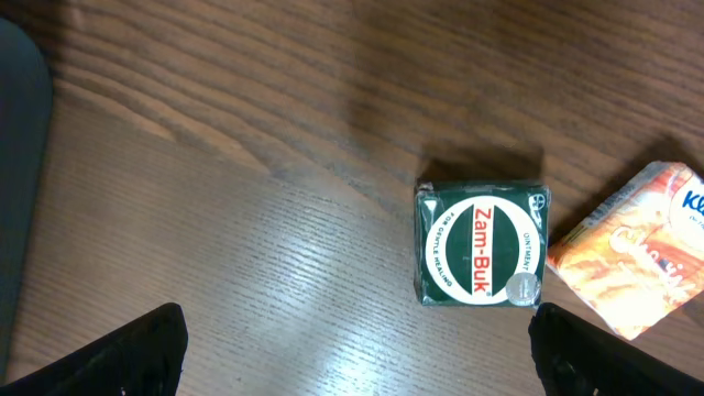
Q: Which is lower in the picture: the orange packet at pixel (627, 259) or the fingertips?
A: The fingertips are lower in the picture.
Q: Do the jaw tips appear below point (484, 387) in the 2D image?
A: No.
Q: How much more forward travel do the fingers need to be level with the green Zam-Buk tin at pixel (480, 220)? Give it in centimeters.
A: Still 7.9 centimeters.
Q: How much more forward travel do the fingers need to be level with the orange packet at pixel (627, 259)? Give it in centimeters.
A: Still 6.7 centimeters.
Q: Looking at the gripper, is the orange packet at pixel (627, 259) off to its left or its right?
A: For the orange packet at pixel (627, 259), it's right.
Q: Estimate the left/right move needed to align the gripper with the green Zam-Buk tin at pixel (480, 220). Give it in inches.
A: About 2.4 inches right, I think.
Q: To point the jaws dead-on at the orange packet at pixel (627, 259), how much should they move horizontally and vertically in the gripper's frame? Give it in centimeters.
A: It's 12.9 centimeters right and 2.6 centimeters down.
